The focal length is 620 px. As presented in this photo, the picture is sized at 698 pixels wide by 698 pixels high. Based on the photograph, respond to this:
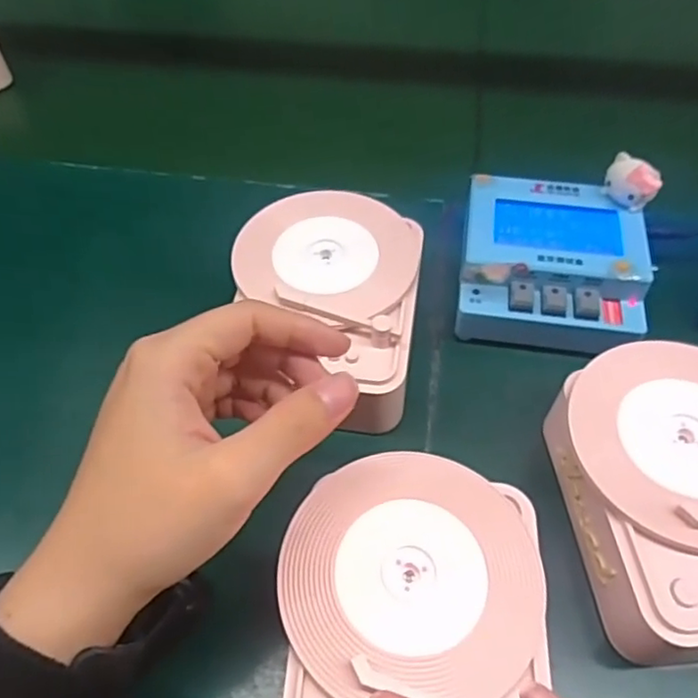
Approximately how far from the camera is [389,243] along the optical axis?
349mm

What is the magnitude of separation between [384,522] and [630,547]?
0.101 m

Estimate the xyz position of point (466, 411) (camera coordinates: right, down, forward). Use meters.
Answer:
(0.064, 0.035, 0.340)

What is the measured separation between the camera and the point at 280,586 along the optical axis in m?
0.237

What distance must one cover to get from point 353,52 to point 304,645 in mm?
588

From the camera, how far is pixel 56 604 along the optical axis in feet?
0.618

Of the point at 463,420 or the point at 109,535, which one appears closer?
the point at 109,535

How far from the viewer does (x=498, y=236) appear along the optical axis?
35.5 centimetres

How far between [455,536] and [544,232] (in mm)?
193

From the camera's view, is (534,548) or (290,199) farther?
(290,199)

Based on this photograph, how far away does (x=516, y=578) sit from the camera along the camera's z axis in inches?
9.46

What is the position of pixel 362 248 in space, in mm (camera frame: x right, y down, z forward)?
(8, -56, 347)

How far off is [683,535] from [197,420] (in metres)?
0.196

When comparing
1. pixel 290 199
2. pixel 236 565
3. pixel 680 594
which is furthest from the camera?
pixel 290 199

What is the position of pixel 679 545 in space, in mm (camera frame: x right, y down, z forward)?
(132, 78, 247)

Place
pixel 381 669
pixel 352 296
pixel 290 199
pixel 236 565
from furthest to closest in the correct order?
pixel 290 199, pixel 352 296, pixel 236 565, pixel 381 669

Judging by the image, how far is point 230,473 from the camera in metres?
0.191

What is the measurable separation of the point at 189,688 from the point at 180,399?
0.451 ft

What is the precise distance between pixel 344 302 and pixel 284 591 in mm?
145

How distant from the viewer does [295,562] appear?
0.795ft

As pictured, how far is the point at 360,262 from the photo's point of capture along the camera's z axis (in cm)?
34.3

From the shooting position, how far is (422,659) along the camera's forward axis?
0.734ft
